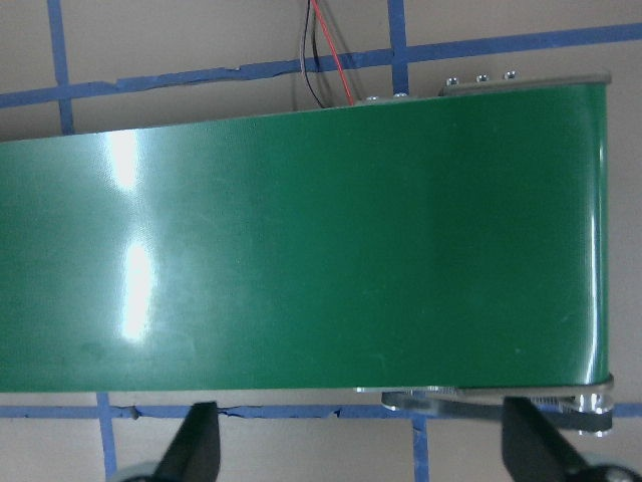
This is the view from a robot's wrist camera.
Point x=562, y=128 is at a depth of 8.9 inches.
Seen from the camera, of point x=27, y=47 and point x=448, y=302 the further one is point x=27, y=47.
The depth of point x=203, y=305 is 10.2 inches.
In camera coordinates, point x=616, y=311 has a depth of 11.8 inches.
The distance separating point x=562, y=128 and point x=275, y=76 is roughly 7.0 inches.
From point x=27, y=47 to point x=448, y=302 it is 13.2 inches.
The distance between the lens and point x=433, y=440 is 12.8 inches.
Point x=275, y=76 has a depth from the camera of 12.1 inches.
